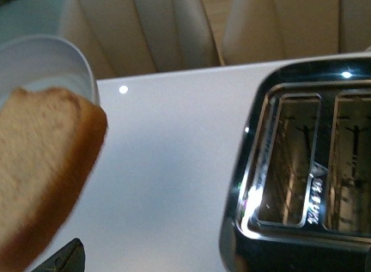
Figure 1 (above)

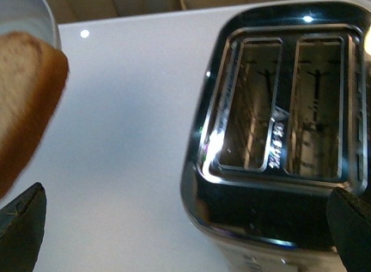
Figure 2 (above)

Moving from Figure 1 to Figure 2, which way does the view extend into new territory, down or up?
down
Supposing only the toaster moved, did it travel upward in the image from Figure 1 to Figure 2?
yes
